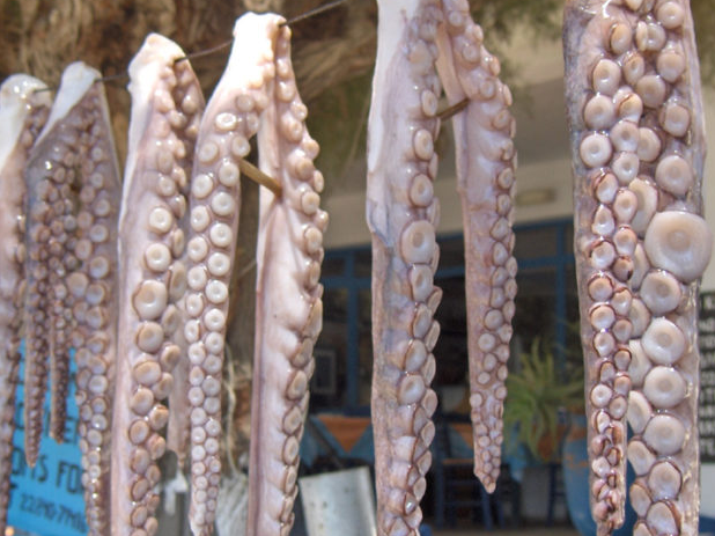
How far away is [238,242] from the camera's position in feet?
11.3

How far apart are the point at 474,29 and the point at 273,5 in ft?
5.57

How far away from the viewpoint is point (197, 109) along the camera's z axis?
2.15 metres

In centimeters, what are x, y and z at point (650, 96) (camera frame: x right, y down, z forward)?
(38, -22, 143)

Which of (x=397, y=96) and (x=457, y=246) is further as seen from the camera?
(x=457, y=246)

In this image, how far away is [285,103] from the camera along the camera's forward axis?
6.58 ft

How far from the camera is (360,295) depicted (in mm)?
10921

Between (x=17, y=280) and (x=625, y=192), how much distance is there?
145 centimetres

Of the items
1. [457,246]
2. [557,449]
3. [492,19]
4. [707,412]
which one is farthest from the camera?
[457,246]

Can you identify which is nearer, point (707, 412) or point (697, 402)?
point (697, 402)

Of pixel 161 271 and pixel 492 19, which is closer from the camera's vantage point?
pixel 161 271

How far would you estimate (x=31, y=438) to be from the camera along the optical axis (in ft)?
8.14

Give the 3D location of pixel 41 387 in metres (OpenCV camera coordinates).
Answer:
(-0.71, 0.27, 2.41)

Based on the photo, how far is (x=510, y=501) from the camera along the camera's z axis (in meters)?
8.56

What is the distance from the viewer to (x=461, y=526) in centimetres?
894

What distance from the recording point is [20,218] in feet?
7.76

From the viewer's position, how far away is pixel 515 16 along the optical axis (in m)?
5.11

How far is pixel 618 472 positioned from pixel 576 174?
1.29 feet

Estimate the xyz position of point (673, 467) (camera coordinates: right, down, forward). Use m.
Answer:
(0.38, 0.24, 1.31)

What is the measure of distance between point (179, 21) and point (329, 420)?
19.0 ft

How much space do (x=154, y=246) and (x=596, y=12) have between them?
873mm

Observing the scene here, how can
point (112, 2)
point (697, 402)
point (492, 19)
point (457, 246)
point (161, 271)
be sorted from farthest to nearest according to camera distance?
point (457, 246), point (492, 19), point (112, 2), point (161, 271), point (697, 402)

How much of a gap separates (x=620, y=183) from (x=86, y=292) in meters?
1.34
